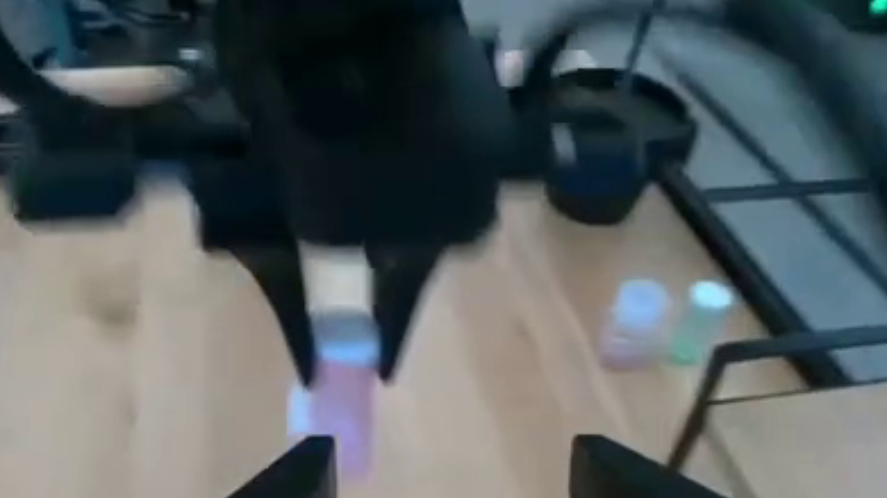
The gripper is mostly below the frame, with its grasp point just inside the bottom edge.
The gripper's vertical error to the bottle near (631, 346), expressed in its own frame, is 13.2 centimetres down.
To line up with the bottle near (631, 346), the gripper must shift right.
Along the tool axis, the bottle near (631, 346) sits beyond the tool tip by 39.9 centimetres.
